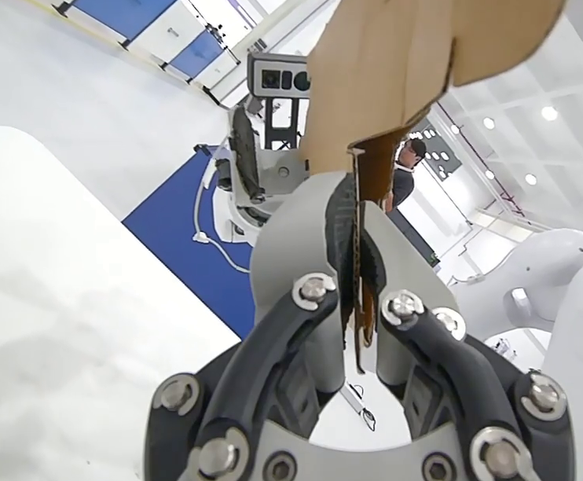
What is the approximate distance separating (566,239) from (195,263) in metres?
0.996

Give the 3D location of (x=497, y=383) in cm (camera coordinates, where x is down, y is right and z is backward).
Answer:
(2.8, 3.9, -6.9)

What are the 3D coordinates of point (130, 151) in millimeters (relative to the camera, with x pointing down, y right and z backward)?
(-672, -1203, -2990)

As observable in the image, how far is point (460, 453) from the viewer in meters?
0.061

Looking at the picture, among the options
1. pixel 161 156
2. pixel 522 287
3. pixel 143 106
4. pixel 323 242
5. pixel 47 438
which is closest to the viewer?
pixel 323 242

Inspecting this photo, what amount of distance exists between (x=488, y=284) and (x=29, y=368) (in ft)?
1.815

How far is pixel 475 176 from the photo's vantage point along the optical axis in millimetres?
7820

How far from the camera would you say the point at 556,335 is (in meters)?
0.331

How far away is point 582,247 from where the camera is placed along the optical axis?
422 millimetres

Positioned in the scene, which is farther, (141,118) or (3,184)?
(141,118)

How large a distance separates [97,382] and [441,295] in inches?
19.23

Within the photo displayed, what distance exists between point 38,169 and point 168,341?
0.359 meters

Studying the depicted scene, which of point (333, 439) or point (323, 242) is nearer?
point (323, 242)

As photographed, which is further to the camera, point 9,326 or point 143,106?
point 143,106

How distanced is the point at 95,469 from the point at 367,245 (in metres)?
0.422

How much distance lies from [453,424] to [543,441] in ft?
0.053

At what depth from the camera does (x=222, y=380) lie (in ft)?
0.260

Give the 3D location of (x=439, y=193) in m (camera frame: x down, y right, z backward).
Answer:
(-0.995, 3.178, -7.717)

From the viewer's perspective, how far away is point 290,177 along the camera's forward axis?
0.306 metres

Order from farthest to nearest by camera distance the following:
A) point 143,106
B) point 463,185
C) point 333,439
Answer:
point 463,185
point 143,106
point 333,439

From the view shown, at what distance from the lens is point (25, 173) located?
64.2cm

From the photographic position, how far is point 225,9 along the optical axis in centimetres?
662.2

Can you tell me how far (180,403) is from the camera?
0.268 ft
